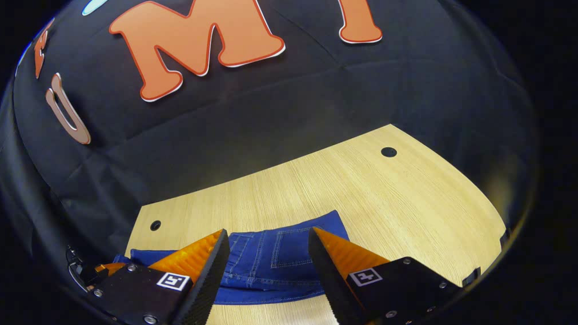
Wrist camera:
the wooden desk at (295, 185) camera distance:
51.3 cm
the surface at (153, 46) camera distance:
25.7 cm
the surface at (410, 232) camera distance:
31.5 cm
